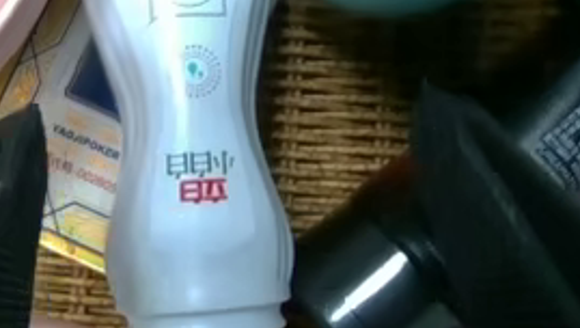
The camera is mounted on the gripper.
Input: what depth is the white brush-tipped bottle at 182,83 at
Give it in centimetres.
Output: approximately 14.9 cm
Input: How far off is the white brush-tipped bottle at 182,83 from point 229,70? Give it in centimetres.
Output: approximately 1.2 cm
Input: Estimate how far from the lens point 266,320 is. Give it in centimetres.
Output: approximately 14.9 cm
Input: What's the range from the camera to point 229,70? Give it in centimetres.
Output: approximately 15.4 cm
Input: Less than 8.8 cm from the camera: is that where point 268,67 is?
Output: no
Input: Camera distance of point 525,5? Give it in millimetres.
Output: approximately 214 mm
